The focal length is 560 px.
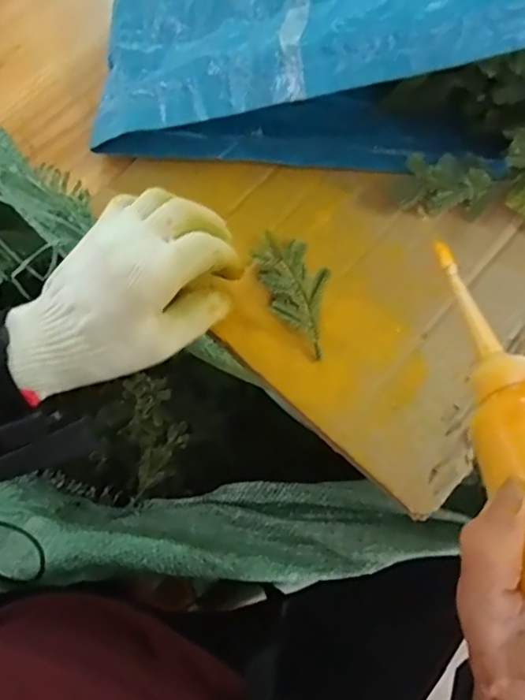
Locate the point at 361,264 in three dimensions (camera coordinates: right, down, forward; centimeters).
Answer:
(6.8, -5.9, 38.3)

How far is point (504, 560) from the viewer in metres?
0.210

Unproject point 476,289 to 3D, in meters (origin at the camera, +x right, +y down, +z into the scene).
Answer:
(0.144, -0.041, 0.378)

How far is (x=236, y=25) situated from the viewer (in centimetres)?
37.0

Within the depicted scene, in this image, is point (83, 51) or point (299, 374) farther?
point (83, 51)

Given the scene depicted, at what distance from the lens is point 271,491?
19.16 inches

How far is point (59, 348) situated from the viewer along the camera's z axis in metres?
0.300

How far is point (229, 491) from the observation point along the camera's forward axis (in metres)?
0.514

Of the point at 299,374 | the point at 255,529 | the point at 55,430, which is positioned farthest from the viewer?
the point at 255,529

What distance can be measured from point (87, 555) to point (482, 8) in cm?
45.7

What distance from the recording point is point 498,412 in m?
0.241

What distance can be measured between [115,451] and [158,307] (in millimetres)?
366

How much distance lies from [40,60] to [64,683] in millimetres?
426

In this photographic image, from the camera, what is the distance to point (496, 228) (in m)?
0.391

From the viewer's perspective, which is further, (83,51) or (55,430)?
(83,51)

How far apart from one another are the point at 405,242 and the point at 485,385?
15.8cm

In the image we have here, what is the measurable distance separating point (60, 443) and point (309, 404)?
0.151 m

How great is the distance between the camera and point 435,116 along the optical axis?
42.1 cm

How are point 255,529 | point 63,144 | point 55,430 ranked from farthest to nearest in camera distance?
1. point 255,529
2. point 63,144
3. point 55,430

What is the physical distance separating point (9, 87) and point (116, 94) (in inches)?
3.68

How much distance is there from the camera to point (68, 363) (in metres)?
0.303

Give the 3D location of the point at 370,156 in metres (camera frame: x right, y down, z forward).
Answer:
(0.079, -0.141, 0.408)
